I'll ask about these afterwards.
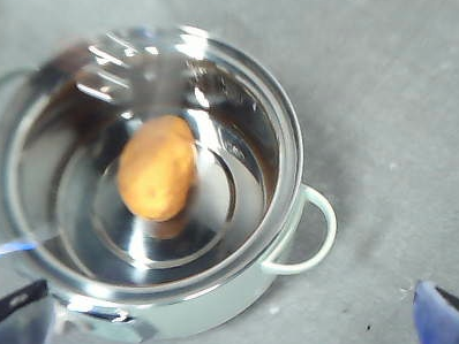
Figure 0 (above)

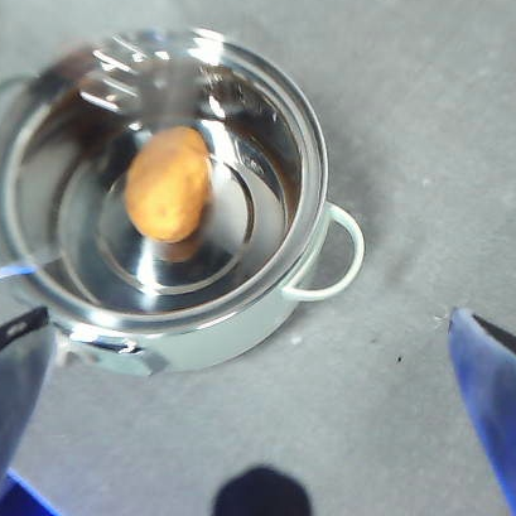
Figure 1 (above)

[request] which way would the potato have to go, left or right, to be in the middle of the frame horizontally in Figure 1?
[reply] Right.
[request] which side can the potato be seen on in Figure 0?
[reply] Left.
